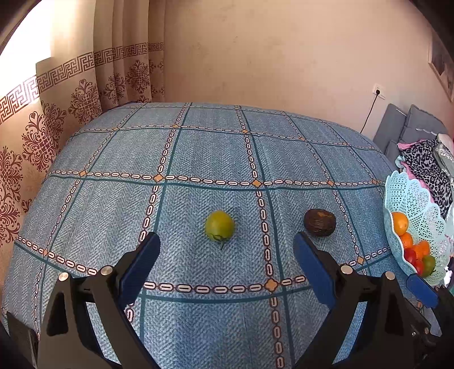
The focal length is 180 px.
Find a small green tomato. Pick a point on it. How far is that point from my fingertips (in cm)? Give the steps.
Where the fingertips would meet: pixel (224, 232), depth ≈ 13.1 cm
Small green tomato: pixel (220, 224), depth ≈ 15.7 cm
Forward = object depth − fingertip depth = 15.7 − 13.1 = 2.6 cm
Right of the fingertips ≈ -0.4 cm
Down from the fingertips ≈ 0.0 cm
Straight-line distance = √(forward² + right² + down²) = √(2.6² + (-0.4)² + 0.0²) = 2.6 cm
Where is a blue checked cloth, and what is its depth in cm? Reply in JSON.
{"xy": [145, 168], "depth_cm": 22.2}
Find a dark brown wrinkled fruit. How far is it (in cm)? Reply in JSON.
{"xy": [319, 220], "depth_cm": 17.0}
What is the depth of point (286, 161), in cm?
26.4
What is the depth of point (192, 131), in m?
0.29
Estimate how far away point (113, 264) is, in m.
0.13
